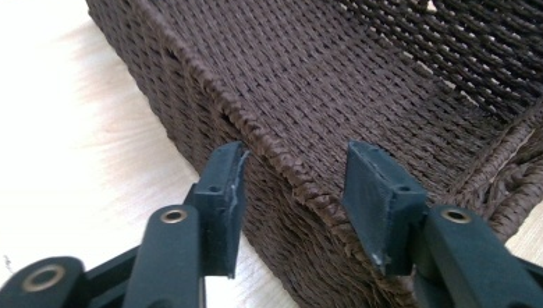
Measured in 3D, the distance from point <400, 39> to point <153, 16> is 266 millimetres.
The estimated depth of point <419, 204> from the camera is 74 millimetres.
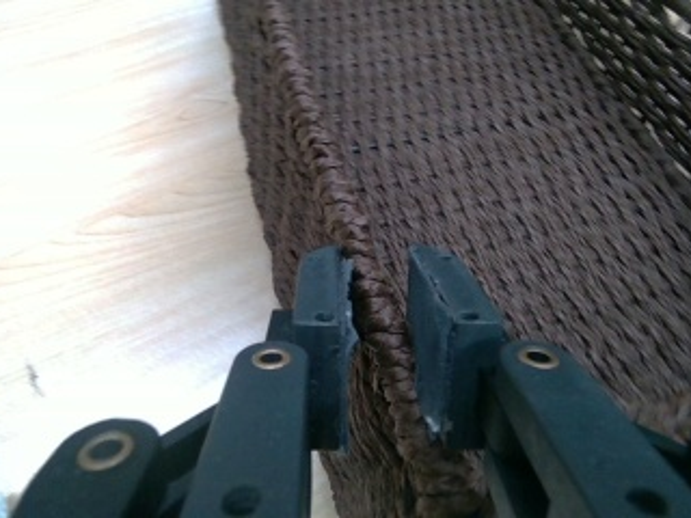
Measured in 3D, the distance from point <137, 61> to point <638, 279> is 324 millimetres.
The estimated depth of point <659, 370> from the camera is 220 millimetres.
